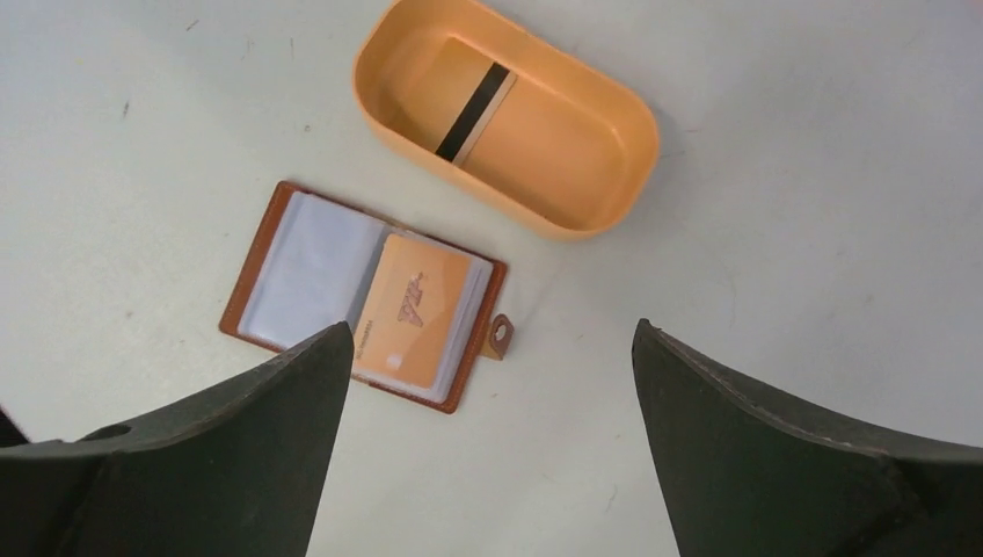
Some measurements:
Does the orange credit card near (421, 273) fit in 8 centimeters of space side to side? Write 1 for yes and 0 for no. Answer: 1
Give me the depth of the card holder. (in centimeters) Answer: 31.3 centimeters
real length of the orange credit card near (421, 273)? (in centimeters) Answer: 8.5 centimeters
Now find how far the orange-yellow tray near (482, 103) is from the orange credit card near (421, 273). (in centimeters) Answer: 12.4 centimeters
